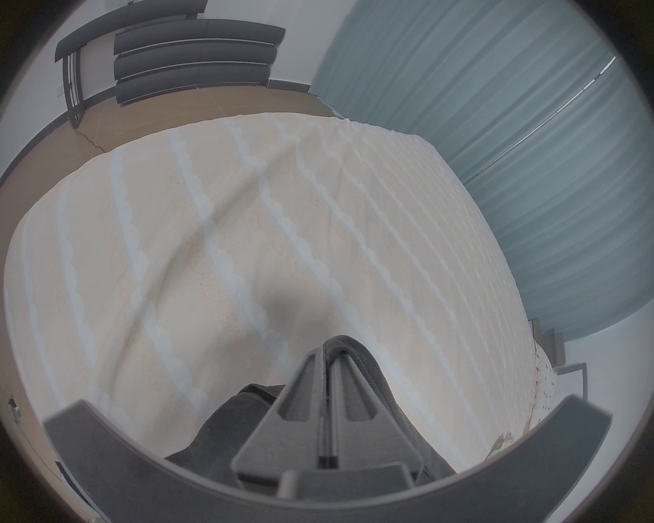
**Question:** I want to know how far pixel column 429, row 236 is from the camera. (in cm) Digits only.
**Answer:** 31.5

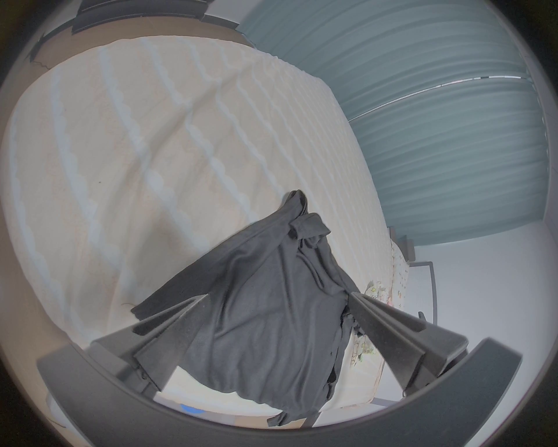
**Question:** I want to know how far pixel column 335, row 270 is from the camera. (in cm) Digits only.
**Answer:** 31.6

